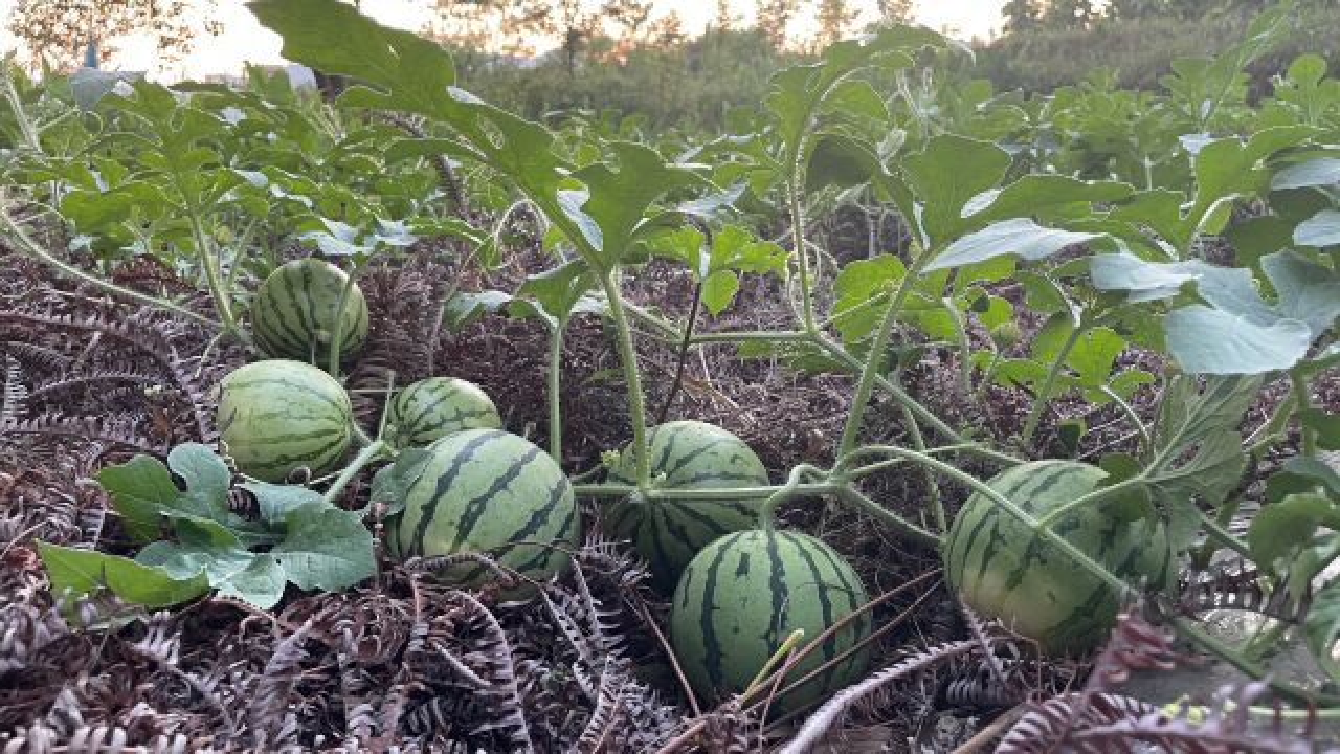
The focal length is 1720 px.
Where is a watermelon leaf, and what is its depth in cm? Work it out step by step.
Position in the image: (233, 537)
Endpoints: (103, 486), (375, 566)
Apparent size = √((375 − 103)² + (566 − 486)²) = 284 px
Physical size ≈ 22.3 cm
Depth = focal length × physical size ÷ apparent size = 1720 × 22.3 ÷ 284 = 135.1 cm
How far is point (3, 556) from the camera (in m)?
1.238
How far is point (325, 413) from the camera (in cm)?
163.3
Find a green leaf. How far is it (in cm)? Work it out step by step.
Position in the image: (1008, 244)
Endpoints: (926, 267), (1096, 233)
Apparent size = √((1096 − 926)² + (267 − 233)²) = 173 px
Physical size ≈ 13.7 cm
Depth = focal length × physical size ÷ apparent size = 1720 × 13.7 ÷ 173 = 136.2 cm
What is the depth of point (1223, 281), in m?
1.282
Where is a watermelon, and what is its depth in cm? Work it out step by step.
Position in the image: (1043, 568)
Endpoints: (945, 543), (1173, 572)
Apparent size = √((1173 − 945)² + (572 − 543)²) = 230 px
Physical size ≈ 19.0 cm
Depth = focal length × physical size ÷ apparent size = 1720 × 19.0 ÷ 230 = 142.1 cm
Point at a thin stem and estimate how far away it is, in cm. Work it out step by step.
Position in the image: (698, 493)
Endpoints: (574, 491), (836, 486)
Apparent size = √((836 − 574)² + (491 − 486)²) = 262 px
Physical size ≈ 24.3 cm
Depth = focal length × physical size ÷ apparent size = 1720 × 24.3 ÷ 262 = 159.5 cm
